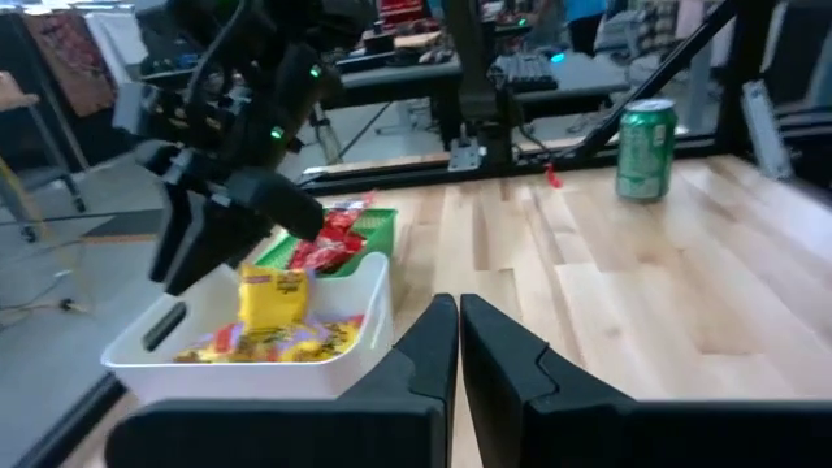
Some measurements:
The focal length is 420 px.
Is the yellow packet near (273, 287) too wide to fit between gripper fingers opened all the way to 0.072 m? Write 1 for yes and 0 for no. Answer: 0
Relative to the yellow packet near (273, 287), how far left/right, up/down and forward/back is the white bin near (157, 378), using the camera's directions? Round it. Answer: 0.05 m left, then 0.05 m down, then 0.08 m back
